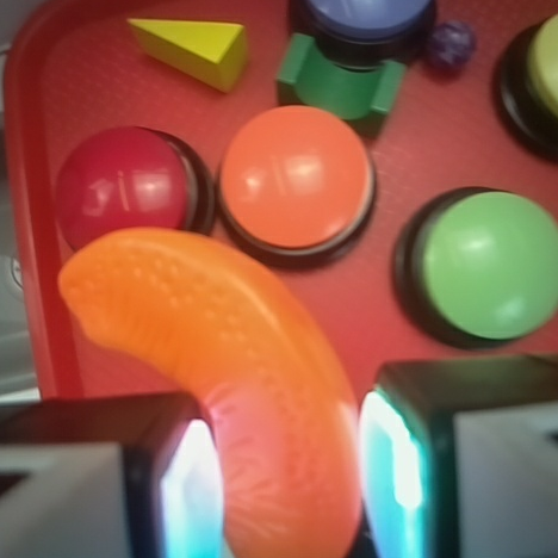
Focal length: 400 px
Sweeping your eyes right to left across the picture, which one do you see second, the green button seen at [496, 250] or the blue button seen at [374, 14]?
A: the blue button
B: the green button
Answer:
A
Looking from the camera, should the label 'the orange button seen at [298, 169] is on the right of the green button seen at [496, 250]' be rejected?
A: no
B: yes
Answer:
B
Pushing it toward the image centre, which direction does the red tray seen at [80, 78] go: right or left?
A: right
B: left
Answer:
A
